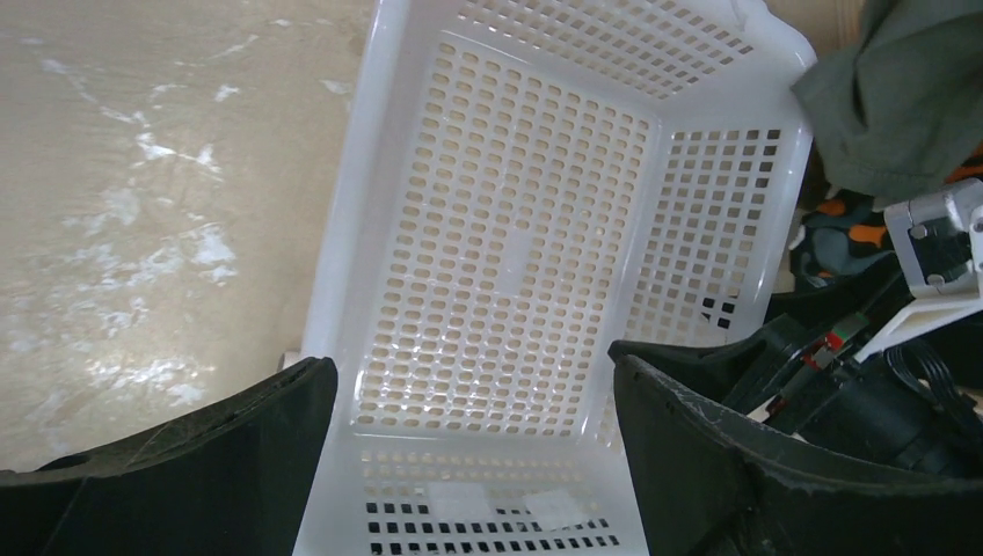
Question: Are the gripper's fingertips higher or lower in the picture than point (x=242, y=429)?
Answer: The gripper's fingertips are higher in the picture.

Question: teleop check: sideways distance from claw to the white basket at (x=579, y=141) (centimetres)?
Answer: Around 6.7 cm right.

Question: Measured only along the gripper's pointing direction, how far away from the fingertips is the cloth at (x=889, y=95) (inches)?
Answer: 8.5 in more.

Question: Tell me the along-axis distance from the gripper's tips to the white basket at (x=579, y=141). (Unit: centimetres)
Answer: 24.3 cm or so.

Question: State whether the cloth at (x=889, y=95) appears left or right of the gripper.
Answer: Right, I think.

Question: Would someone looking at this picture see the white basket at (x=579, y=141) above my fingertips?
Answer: Yes.

